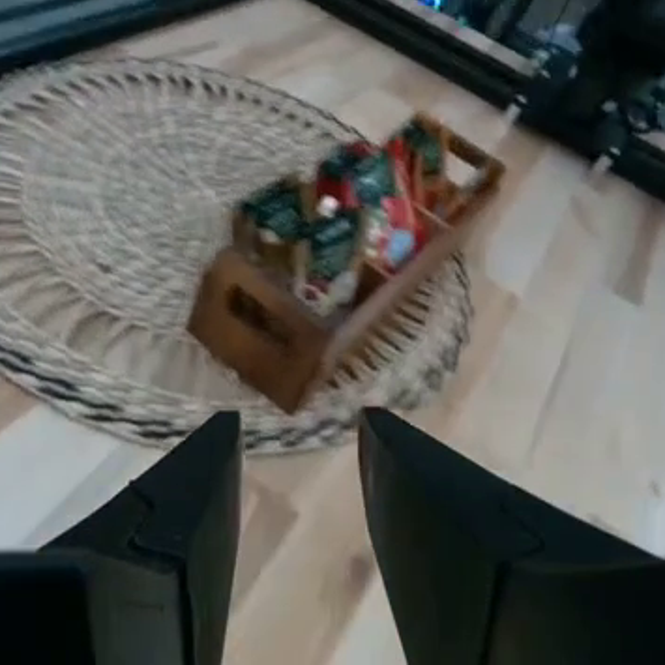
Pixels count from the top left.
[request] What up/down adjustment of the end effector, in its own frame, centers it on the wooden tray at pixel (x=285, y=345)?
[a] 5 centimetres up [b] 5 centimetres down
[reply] [b]
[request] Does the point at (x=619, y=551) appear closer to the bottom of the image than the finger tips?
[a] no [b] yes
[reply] [b]
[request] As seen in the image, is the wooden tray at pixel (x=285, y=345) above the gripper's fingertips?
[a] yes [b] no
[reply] [a]
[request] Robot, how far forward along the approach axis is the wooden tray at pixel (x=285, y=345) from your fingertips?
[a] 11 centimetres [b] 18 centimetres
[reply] [b]
